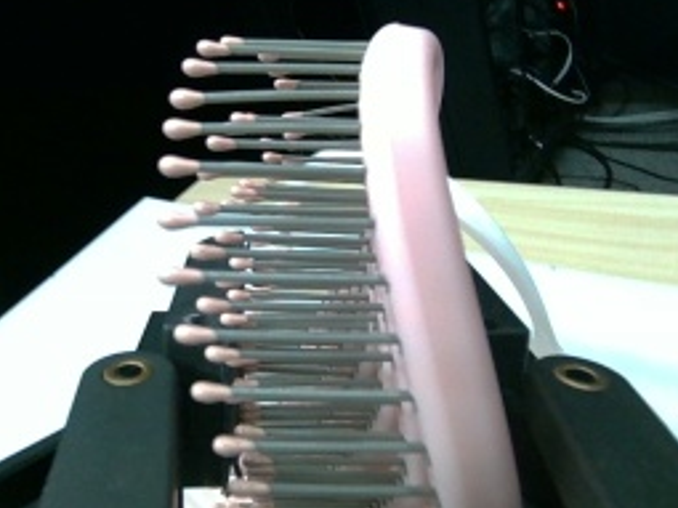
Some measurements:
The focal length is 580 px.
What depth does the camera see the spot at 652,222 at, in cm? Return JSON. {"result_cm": 35.4}
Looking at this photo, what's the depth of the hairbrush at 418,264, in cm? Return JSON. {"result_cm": 6.8}
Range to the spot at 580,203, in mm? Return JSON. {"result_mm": 381}
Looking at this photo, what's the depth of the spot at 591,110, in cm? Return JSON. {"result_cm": 163.9}
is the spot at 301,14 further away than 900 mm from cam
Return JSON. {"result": true}
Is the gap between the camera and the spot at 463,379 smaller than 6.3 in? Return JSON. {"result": true}
